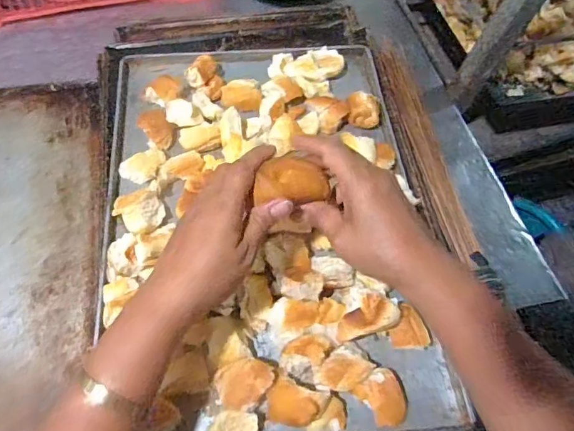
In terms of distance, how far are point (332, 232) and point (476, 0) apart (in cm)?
60.9

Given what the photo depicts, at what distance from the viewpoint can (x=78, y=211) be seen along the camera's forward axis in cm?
54.1

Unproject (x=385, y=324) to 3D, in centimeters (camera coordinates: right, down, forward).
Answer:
(8.1, 8.9, 40.4)

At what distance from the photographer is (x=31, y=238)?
1.690 ft

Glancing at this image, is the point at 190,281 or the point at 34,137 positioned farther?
the point at 34,137

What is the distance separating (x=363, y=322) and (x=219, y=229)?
156 mm

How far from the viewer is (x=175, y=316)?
1.055ft

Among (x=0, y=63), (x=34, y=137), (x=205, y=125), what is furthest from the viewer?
(x=0, y=63)

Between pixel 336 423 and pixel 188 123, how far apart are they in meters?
0.324

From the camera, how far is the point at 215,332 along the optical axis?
1.356ft

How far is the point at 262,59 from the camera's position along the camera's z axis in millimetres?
578

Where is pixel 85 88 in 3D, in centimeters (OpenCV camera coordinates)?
(-28.5, -17.9, 61.9)

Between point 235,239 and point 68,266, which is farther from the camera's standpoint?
point 68,266

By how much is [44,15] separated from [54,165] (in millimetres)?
266

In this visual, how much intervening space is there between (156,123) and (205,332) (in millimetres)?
241

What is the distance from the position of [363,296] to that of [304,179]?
12.1 centimetres

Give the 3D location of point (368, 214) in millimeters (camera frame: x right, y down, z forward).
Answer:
(57, -2, 341)

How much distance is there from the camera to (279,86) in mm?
541

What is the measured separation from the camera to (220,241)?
1.088ft

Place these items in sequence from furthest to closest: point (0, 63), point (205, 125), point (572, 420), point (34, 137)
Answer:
1. point (0, 63)
2. point (34, 137)
3. point (205, 125)
4. point (572, 420)

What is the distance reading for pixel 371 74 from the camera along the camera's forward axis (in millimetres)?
580

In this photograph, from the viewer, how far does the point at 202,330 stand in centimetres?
41.6

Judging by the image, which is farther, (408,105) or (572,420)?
(408,105)
